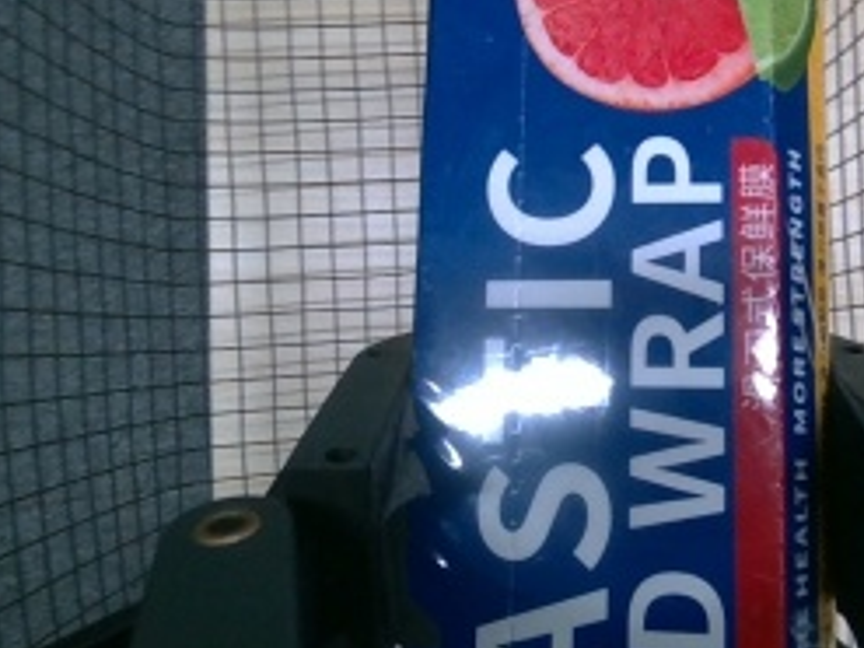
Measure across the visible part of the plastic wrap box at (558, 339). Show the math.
Physical size ≈ 4.5 cm
Edges: (414, 339), (823, 339)
Size in pixels = 823 − 414 = 409 px
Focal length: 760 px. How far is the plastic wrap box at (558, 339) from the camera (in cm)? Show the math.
Distance from the camera = focal length × physical size ÷ size in pixels = 760 × 4.5 ÷ 409 = 8.4 cm
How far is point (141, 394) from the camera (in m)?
0.863
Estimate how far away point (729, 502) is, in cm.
8.0
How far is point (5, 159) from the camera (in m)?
0.845
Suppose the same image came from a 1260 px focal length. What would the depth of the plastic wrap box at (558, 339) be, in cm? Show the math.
Distance from the camera = focal length × physical size ÷ size in pixels = 1260 × 4.5 ÷ 409 = 13.9 cm
